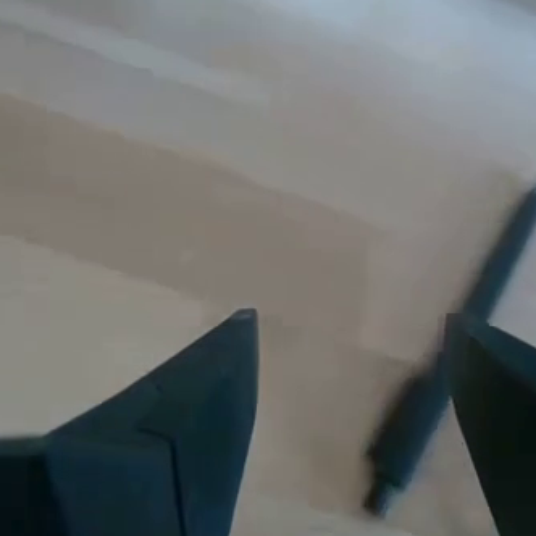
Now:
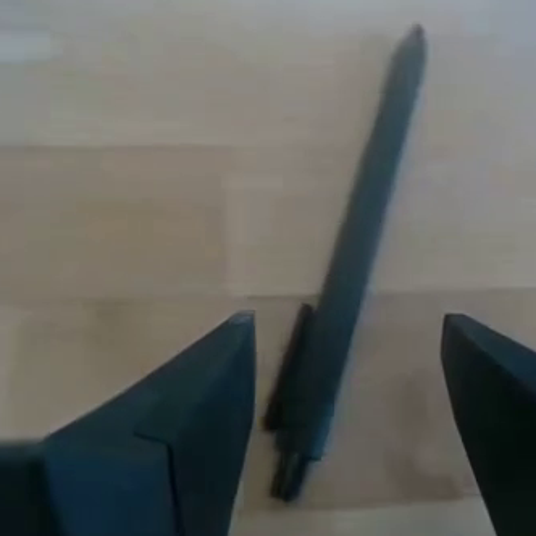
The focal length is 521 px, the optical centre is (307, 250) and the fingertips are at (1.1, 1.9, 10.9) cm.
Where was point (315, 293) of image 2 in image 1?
[422, 364]
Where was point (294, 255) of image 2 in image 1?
[411, 329]
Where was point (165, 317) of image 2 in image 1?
[306, 349]
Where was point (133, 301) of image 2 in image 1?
[285, 327]
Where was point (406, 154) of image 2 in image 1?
[512, 278]
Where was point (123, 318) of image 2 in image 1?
[279, 340]
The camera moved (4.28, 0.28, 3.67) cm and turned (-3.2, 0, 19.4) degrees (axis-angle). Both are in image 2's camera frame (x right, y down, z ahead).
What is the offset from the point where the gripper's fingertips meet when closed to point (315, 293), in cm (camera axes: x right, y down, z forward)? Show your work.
In image 1: (422, 364)
Lens distortion: small
With the camera's turn undone = (422, 364) rotated by (3.2, 0, -19.4) degrees = (447, 290)
Shift in x = 447 - 315 = 132 px
Pixels from centre = 447 - 307 = 140 px
Depth = (focal length · move right - pixels from centre · move ahead) / shift = (521 · 4.28 - 140 · 3.67) / 132 = (2229.88 - 513.8) / 132 = 1716.08 / 132 = 13.0 cm
Right of the camera = (x - centre x) · depth / focal length = (315 - 307) · 13.0 / 521 = 0.2 cm
Down from the camera = (y - centre y) · depth / focal length = (293 - 250) · 13.0 / 521 = 1.1 cm
Offset = (right, down, depth) - fingertips = (0.2, 1.1, 13.0) - (1.1, 1.9, 10.9) = (-0.9, -0.8, 2.1) cm
Between the fingers? no
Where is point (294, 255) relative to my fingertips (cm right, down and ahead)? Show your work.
In image 1: (411, 329)
Lens distortion: small
With the camera's turn undone = (411, 329) rotated by (3.2, 0, -19.4) degrees = (426, 261)
Shift in x = 426 - 294 = 132 px
Pixels from centre = 426 - 307 = 119 px
Depth = (focal length · move right - pixels from centre · move ahead) / shift = (521 · 4.28 - 119 · 3.67) / 132 = (2229.88 - 436.73) / 132 = 1793.15 / 132 = 13.6 cm
Right of the camera = (x - centre x) · depth / focal length = (294 - 307) · 13.6 / 521 = -0.3 cm
Down from the camera = (y - centre y) · depth / focal length = (255 - 250) · 13.6 / 521 = 0.1 cm
Offset = (right, down, depth) - fingertips = (-0.3, 0.1, 13.6) - (1.1, 1.9, 10.9) = (-1.4, -1.8, 2.7) cm
Between the fingers? no
